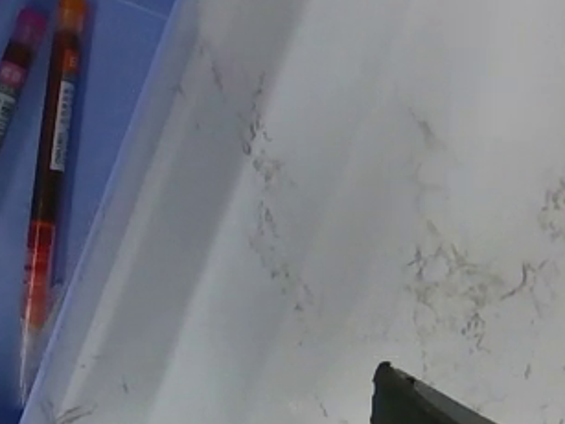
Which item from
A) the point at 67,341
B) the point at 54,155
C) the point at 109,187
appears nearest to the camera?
the point at 109,187

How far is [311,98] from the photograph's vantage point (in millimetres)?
257

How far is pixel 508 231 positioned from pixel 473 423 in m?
0.156

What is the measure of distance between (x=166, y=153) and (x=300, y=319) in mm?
75

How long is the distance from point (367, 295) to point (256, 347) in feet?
0.139

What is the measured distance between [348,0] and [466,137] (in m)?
0.061

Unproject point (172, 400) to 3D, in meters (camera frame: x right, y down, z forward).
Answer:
(-0.039, 0.068, 0.252)

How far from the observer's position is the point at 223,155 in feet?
0.837

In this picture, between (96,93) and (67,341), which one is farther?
(96,93)

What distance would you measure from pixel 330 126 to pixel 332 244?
4.1cm

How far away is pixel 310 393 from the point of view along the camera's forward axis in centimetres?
25.4

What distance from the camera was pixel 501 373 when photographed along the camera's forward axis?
257 mm

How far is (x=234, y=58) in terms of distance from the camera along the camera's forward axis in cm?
25.6

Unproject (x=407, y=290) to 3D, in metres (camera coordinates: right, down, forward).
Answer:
(0.043, 0.028, 0.257)

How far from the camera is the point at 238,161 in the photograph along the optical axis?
0.255m

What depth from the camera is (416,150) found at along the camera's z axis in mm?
258

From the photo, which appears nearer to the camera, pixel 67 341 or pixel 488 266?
pixel 67 341

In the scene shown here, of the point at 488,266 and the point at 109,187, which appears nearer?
the point at 109,187

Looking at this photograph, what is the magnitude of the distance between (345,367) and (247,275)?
0.155ft

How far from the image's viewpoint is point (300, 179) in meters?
0.256

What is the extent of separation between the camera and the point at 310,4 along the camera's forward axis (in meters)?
0.258

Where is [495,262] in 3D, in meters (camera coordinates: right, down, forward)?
(0.072, 0.018, 0.258)

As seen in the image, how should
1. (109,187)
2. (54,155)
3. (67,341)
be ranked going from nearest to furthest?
1. (109,187)
2. (67,341)
3. (54,155)
